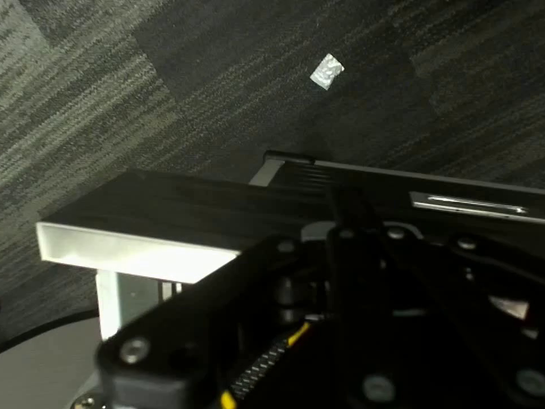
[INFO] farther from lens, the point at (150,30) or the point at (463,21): The point at (150,30)
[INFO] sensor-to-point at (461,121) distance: 0.853m
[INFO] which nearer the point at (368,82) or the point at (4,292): The point at (368,82)
